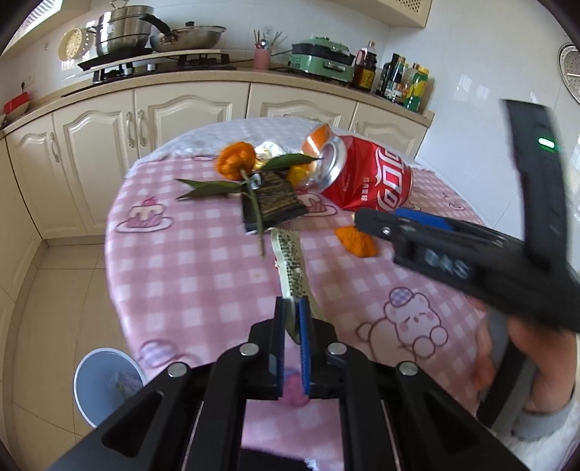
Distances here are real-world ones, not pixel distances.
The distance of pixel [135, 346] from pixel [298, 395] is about 10.1 centimeters.
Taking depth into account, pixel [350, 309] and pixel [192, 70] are 81.9 centimeters apart.
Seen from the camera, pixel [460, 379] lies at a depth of 11.4 centimeters.
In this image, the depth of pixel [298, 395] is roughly 10.3 centimeters.
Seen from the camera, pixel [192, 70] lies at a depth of 57.2 centimeters.
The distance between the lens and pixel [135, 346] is 10.5 centimeters.
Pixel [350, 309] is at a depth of 15.1 centimeters.
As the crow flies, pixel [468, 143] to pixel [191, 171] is 100.7 centimeters.
